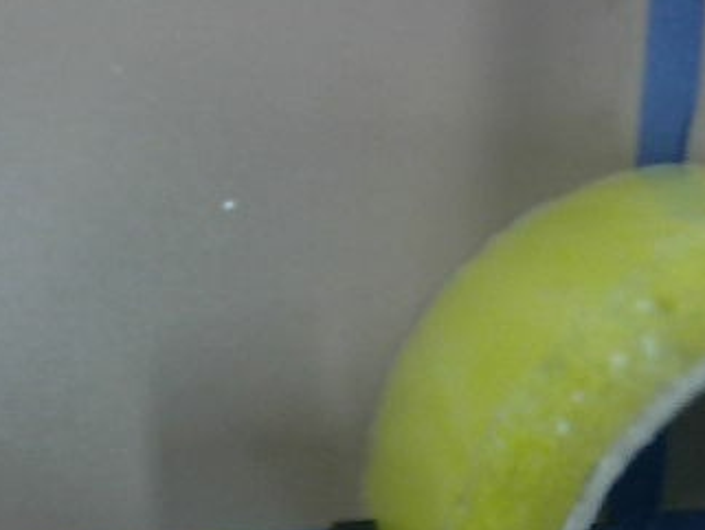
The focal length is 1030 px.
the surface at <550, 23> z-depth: 163 millimetres.
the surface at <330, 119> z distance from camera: 161 millimetres.
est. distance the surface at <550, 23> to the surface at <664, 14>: 19 millimetres.
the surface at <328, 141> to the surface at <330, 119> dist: 3 millimetres.
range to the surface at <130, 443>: 164 millimetres.
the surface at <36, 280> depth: 159 millimetres.
